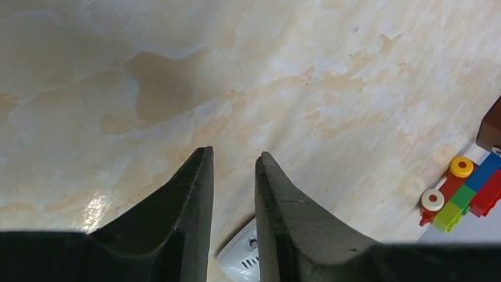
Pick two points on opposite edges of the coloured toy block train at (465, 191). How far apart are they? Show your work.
Physical span ≈ 13.3 cm
Endpoints: (435, 225), (498, 156)
Span in the image = √((498 − 435)² + (225 − 156)²) = 93 px
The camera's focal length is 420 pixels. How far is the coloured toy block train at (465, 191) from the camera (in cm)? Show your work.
Depth = focal length × physical span ÷ span in the image = 420 × 13.3 ÷ 93 = 60.1 cm
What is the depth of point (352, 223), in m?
0.400
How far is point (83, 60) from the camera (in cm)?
11.5
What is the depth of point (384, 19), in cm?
21.9
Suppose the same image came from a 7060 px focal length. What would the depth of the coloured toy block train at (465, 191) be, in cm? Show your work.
Depth = focal length × physical span ÷ span in the image = 7060 × 13.3 ÷ 93 = 1009.7 cm
